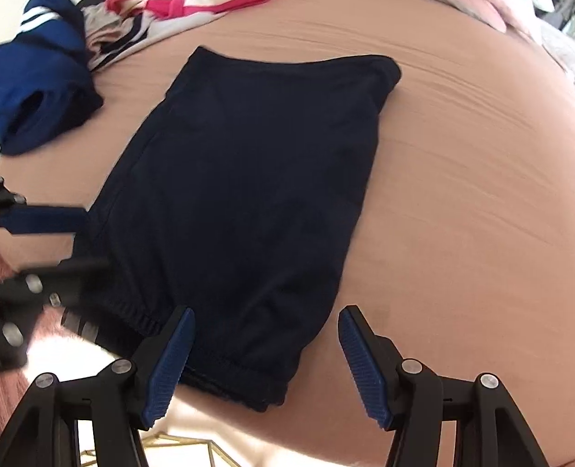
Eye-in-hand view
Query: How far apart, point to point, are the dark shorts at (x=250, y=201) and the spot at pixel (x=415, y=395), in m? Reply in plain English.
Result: It comes to 0.148 m.
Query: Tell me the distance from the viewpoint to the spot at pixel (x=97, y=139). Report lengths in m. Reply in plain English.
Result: 0.231 m or so.
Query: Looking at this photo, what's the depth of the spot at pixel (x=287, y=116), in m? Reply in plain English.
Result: Its depth is about 0.211 m.
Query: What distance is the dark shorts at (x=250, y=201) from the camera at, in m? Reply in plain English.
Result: Around 0.181 m.
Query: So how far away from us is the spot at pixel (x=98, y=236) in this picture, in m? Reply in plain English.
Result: 0.174 m or so.
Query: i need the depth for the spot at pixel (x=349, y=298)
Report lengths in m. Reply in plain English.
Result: I'd estimate 0.156 m.
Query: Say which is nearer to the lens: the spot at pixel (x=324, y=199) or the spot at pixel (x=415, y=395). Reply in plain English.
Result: Should be the spot at pixel (x=415, y=395).
